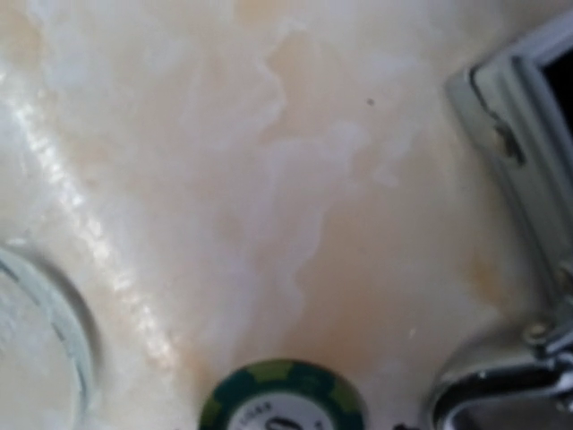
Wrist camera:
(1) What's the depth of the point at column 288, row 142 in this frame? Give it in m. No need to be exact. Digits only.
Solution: 0.09
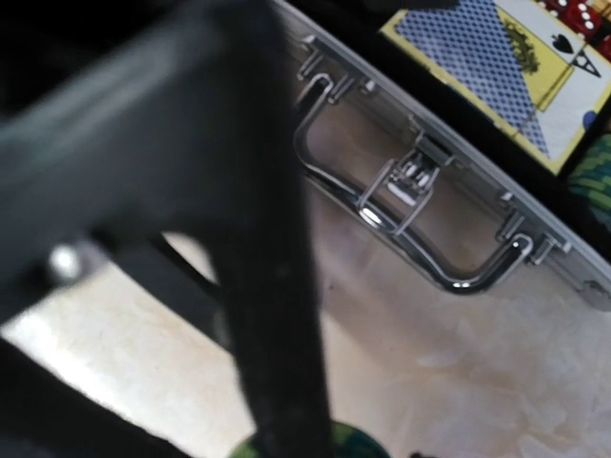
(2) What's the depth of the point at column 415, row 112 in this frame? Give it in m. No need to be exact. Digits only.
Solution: 0.17
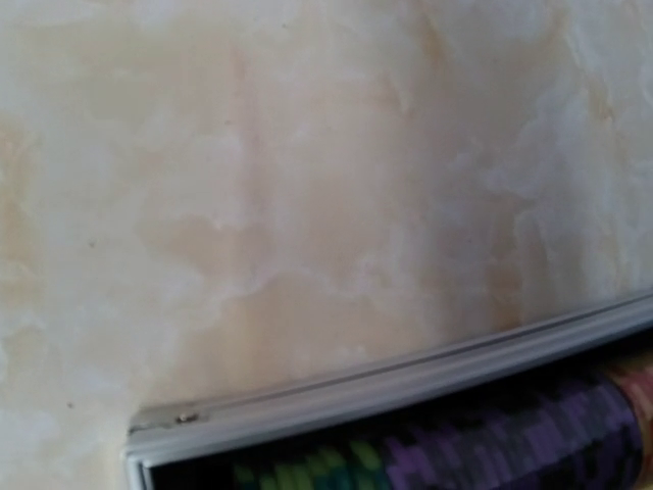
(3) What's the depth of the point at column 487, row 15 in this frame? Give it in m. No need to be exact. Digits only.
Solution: 0.17
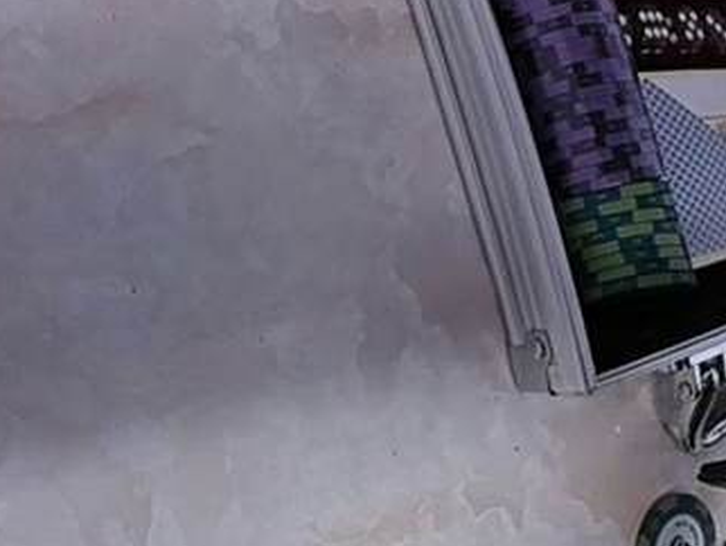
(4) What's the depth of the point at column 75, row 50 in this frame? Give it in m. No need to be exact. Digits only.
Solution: 0.19
